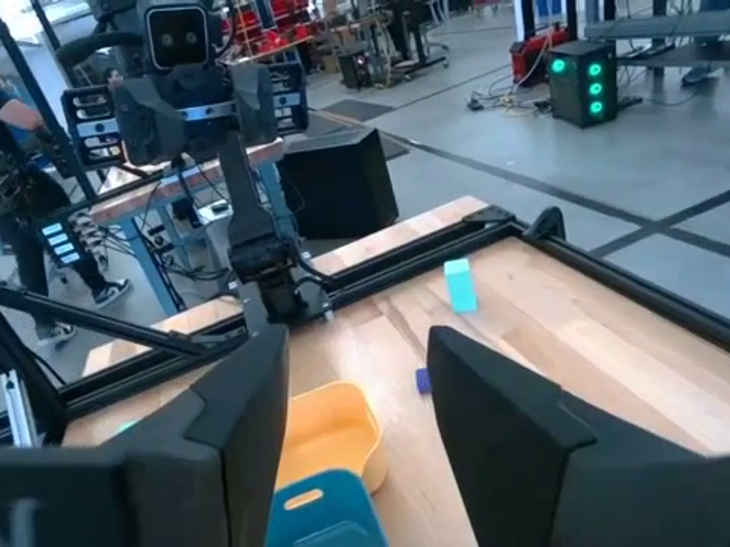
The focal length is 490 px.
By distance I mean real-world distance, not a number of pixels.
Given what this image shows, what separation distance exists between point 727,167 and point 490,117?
1.962 metres

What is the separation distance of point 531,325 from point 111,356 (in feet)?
2.050

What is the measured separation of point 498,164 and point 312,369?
113.71 inches

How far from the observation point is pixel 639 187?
2.524 m

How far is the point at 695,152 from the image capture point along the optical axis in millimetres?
2699

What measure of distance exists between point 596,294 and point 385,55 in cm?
578.9

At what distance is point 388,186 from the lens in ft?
8.986

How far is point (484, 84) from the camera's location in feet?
16.441

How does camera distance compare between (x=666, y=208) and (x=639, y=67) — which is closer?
(x=666, y=208)

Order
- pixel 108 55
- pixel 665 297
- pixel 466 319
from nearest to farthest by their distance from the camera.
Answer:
pixel 108 55 → pixel 665 297 → pixel 466 319

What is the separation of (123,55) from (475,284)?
0.505 meters

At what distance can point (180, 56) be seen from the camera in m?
0.381

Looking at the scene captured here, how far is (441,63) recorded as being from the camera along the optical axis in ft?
20.180

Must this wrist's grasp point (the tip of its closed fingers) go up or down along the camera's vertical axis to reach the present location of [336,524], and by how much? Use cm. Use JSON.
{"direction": "down", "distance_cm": 19.6}

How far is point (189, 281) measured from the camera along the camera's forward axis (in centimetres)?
225.8

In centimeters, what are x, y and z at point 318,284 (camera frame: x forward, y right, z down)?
(72.4, -7.1, 1.6)

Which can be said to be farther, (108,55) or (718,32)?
(718,32)

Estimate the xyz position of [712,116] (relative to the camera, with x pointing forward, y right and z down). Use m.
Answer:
(3.046, 2.012, -0.920)

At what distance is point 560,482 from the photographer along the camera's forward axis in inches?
2.52

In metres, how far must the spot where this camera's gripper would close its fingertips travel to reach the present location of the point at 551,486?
0.051

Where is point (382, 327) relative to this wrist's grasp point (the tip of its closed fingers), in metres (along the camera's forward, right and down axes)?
(0.547, 0.022, 0.054)

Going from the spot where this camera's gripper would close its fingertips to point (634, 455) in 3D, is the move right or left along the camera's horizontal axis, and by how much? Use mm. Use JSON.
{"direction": "right", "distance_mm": 33}

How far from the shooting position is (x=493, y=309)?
635 millimetres

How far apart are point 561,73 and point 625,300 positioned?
3.379 metres

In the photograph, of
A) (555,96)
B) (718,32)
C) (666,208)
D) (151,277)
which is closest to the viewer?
(151,277)

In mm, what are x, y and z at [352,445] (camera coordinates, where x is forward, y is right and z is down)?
(488, -14, 171)
